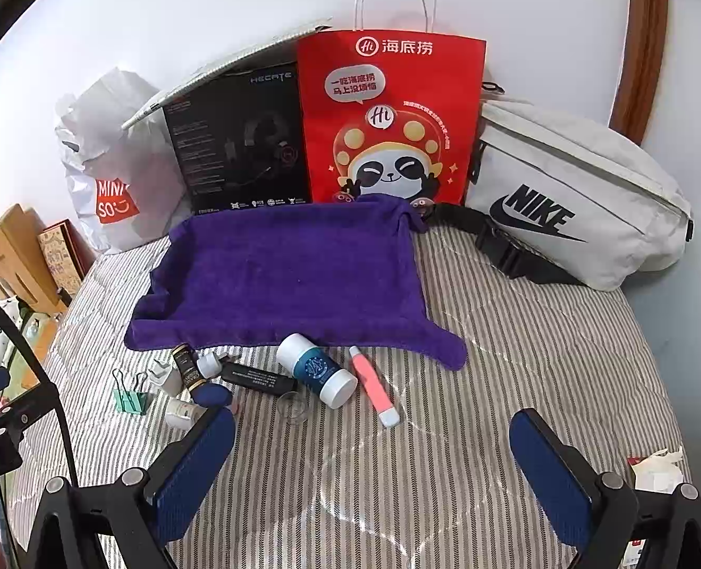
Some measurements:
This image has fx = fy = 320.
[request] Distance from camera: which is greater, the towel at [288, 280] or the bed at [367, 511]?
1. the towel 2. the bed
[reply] 1.
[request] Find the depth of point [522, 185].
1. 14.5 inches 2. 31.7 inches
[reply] 1.
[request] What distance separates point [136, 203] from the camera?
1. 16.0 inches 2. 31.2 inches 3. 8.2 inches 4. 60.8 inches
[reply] 1.
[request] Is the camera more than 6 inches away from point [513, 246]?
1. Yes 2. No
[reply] 1.
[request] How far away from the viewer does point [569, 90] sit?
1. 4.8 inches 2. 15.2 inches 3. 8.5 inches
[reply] 2.
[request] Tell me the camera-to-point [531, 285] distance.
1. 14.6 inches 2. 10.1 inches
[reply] 1.
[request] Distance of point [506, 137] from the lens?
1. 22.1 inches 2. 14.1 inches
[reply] 2.
